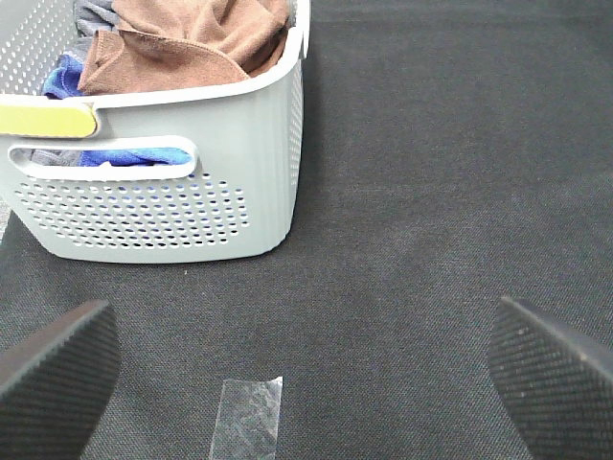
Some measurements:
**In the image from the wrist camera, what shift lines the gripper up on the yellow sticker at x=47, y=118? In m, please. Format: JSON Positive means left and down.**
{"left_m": 0.145, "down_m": -0.024}

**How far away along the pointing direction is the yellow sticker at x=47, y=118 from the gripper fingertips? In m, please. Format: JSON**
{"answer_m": 0.174}

